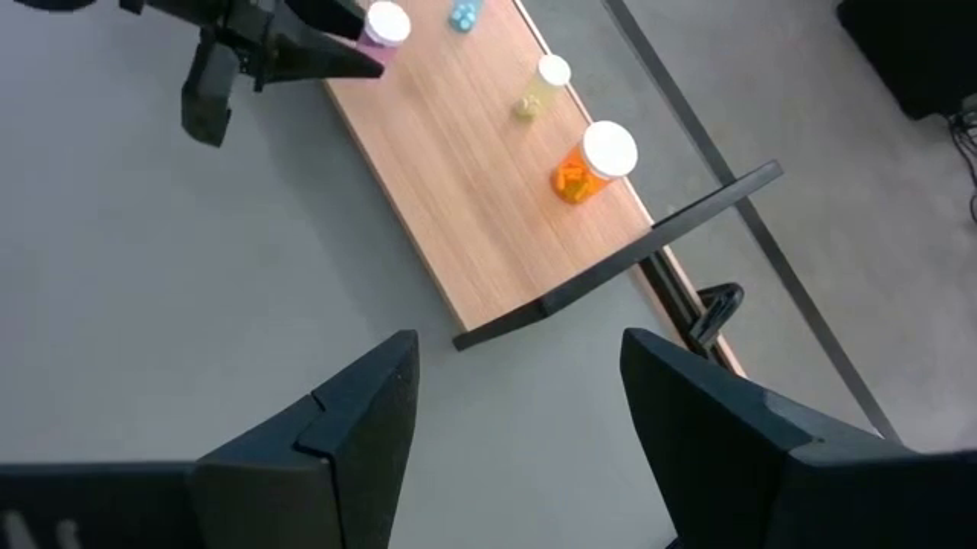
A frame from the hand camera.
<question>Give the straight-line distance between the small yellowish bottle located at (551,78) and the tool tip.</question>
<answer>31.4 centimetres</answer>
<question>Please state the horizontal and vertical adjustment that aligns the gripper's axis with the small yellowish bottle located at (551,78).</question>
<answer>right 4.1 centimetres and up 6.1 centimetres</answer>
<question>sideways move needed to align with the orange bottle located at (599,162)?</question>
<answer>right 7.3 centimetres</answer>
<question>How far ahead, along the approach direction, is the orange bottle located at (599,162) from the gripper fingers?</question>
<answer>27.0 centimetres</answer>
